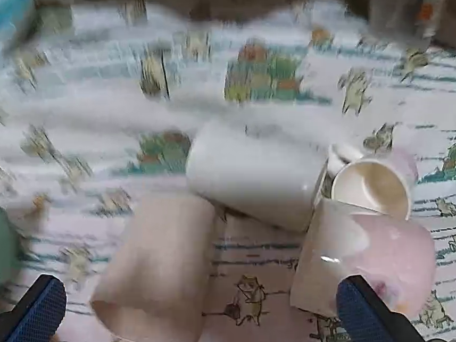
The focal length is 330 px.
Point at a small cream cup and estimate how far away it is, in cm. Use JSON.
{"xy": [372, 188], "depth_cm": 26.2}
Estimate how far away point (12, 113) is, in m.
0.31
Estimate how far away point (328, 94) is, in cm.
30.4
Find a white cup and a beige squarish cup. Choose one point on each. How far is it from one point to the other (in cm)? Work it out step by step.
White cup: at (255, 177), depth ≈ 26.8 cm
Beige squarish cup: at (156, 283), depth ≈ 19.3 cm
Gap in the image plane ≈ 9.8 cm
Depth gap = 26.8 − 19.3 = 7.5 cm
Straight-line distance = √(gap in the image plane² + depth gap²) = √(9.8² + 7.5²) = 12.3 cm
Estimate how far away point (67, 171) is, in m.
0.37
